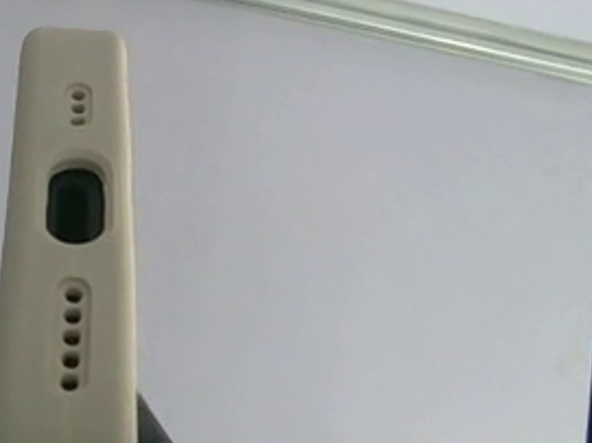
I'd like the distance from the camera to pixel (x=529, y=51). 109.8 cm
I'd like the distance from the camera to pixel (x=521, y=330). 106.0 cm
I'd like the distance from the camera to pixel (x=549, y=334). 107.1 cm
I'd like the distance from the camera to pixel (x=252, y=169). 98.0 cm
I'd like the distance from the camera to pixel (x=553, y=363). 106.8 cm
